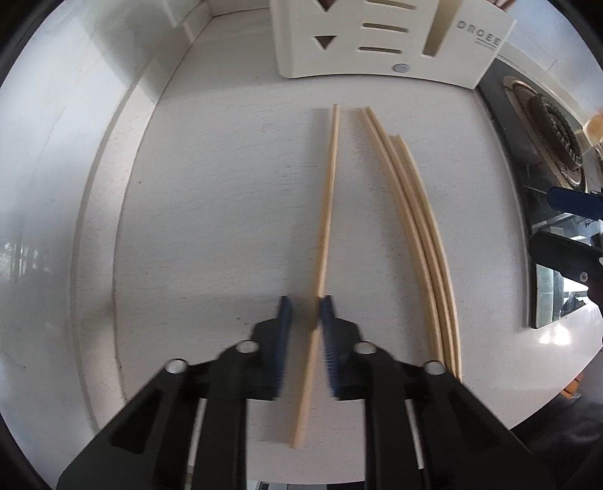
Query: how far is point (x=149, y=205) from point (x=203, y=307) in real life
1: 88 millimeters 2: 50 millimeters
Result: 1: 88 millimeters
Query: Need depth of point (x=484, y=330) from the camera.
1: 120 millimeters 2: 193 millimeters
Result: 1: 120 millimeters
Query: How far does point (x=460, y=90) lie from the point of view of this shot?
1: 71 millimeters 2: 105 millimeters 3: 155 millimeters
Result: 3: 155 millimeters
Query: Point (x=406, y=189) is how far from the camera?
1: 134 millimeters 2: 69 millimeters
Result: 1: 134 millimeters
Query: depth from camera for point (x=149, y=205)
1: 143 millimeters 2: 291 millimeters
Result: 1: 143 millimeters
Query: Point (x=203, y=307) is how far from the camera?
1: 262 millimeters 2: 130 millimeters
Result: 2: 130 millimeters
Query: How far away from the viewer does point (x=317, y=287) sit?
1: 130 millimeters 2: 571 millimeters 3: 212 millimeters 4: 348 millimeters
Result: 1: 130 millimeters
